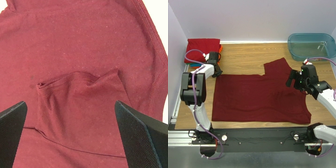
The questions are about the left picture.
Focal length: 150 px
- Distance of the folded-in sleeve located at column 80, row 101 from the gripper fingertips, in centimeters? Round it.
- 14 cm
